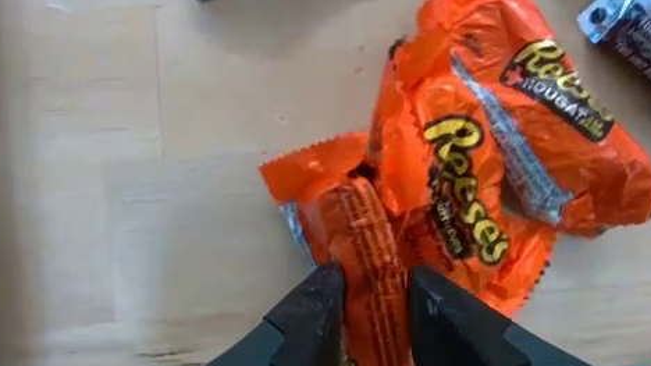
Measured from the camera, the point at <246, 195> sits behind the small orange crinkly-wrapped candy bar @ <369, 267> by 1.2 inches.
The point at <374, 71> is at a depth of 5.3 inches.
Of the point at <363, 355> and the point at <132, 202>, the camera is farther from the point at <132, 202>.
